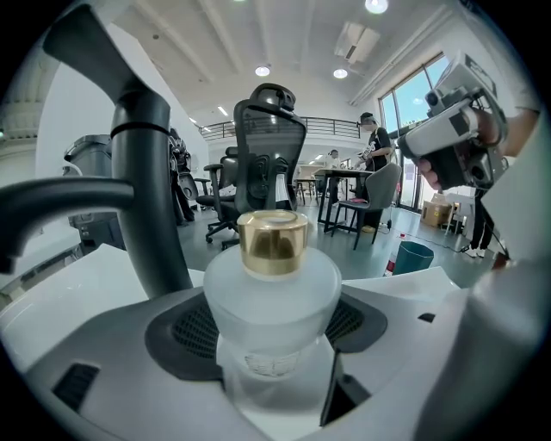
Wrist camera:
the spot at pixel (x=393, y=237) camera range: 1.28 m
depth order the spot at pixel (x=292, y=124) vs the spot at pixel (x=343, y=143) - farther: The spot at pixel (x=343, y=143)
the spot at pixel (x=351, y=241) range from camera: 1.26 m
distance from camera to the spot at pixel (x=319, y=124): 4.67 m
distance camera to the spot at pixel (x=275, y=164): 0.68 m
